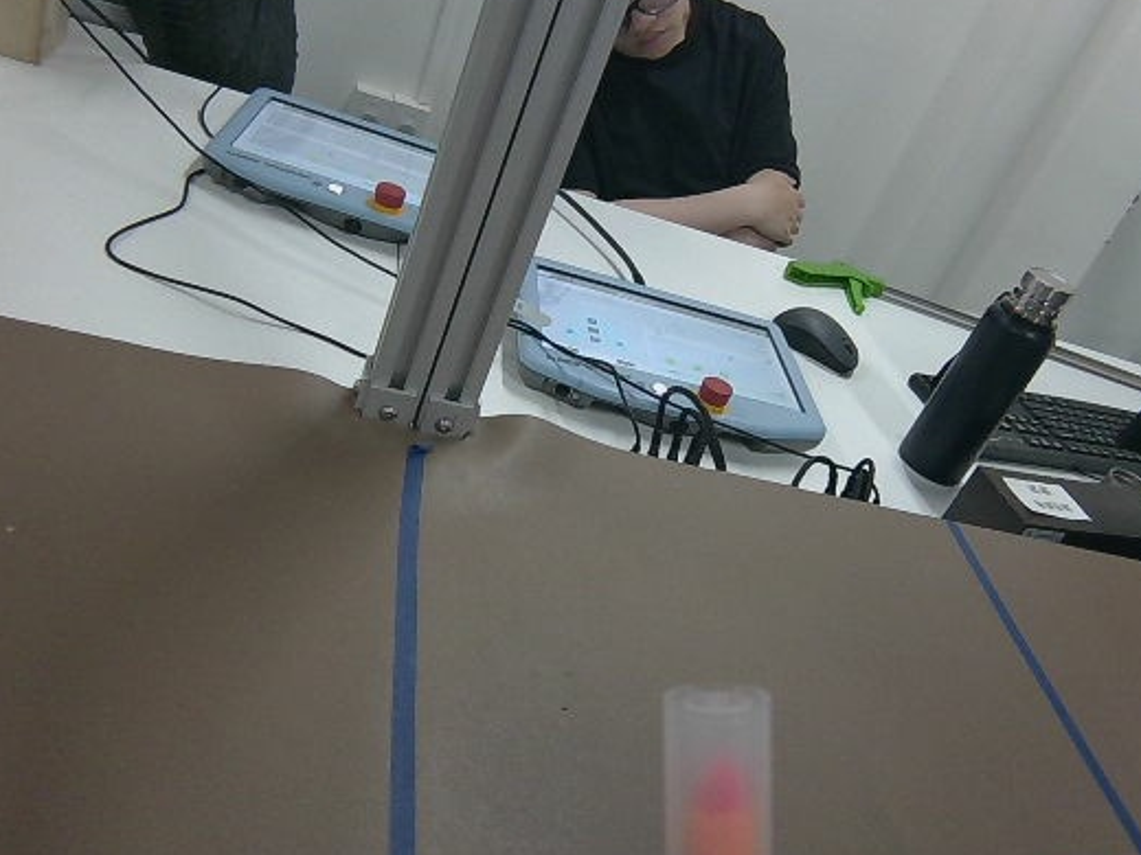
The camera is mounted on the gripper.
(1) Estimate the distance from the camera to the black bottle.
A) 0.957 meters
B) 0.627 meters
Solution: A
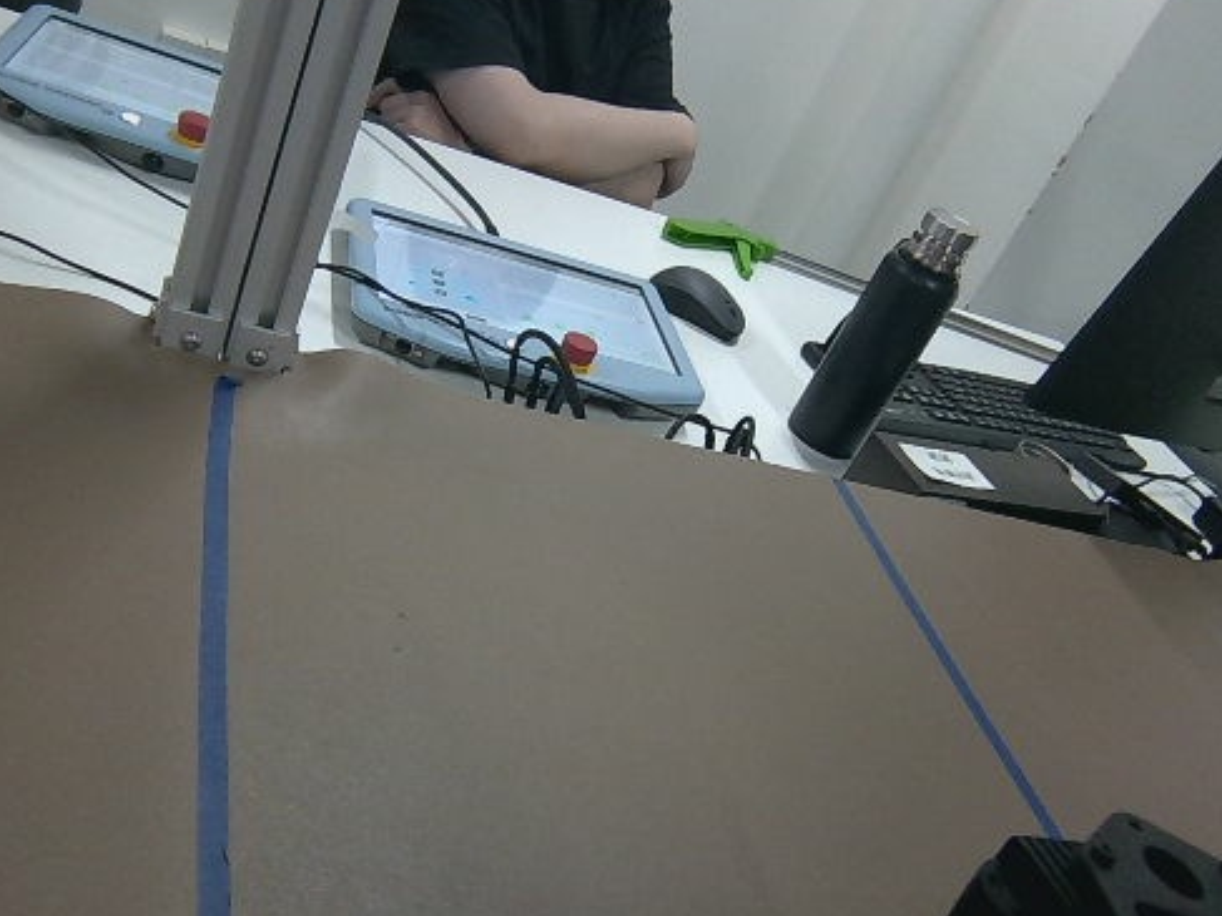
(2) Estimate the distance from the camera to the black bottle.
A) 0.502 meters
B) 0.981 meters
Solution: B
